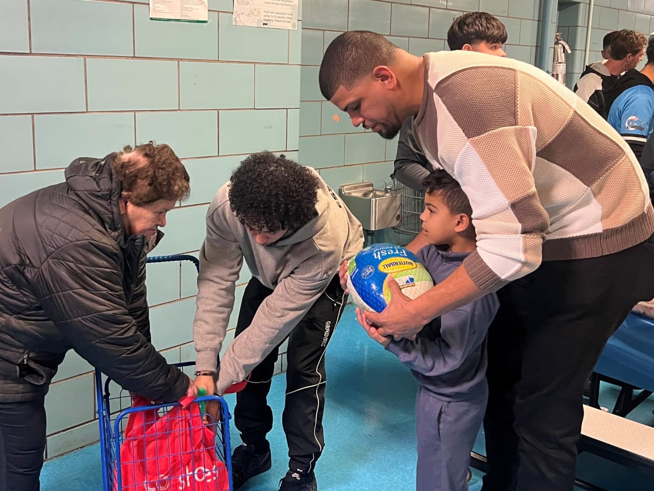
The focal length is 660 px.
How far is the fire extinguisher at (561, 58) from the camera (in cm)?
460.5
